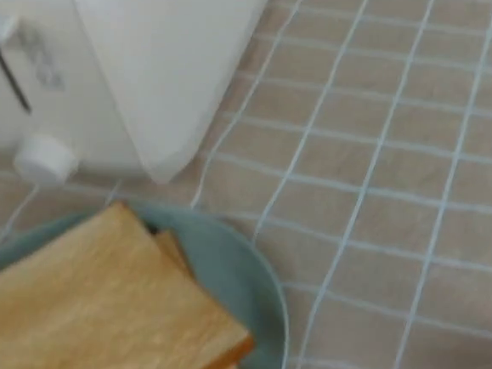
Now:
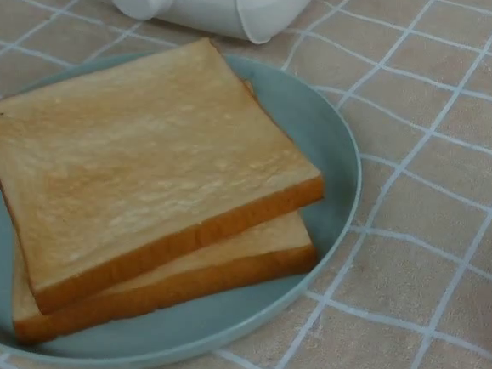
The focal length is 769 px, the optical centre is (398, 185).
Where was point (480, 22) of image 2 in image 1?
[373, 109]
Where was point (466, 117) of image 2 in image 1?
[375, 219]
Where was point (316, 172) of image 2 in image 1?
[244, 332]
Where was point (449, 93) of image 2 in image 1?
[355, 196]
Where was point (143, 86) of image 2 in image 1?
[70, 266]
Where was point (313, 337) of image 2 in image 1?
out of view
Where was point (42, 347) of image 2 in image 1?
out of view
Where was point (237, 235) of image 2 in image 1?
out of view
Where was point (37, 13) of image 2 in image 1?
out of view
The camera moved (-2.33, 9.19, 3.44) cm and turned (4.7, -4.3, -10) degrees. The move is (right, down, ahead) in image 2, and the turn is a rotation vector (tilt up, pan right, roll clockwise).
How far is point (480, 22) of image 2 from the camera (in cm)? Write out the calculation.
In image 1: (373, 109)
Lens distortion: small
Without the rotation = (373, 109) rotated by (-4.7, 4.3, 10) degrees = (439, 174)
Parallax in y = 174 − 22 = 152 px
Pixels from centre = 174 − 185 = -11 px
Depth = (focal length × move down − pixels from centre × move ahead) / parallax = (769 × 9.19 − (-11) × 3.44) / 152 = (7067.11 − (-37.84)) / 152 = 7104.95 / 152 = 46.7 cm
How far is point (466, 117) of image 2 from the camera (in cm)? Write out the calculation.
In image 1: (375, 219)
Lens distortion: small
Without the rotation = (375, 219) rotated by (-4.7, 4.3, 10) degrees = (421, 283)
Parallax in y = 283 − 117 = 166 px
Pixels from centre = 283 − 185 = 98 px
Depth = (focal length × move down − pixels from centre × move ahead) / parallax = (769 × 9.19 − 98 × 3.44) / 166 = (7067.11 − 337.12) / 166 = 6729.99 / 166 = 40.5 cm
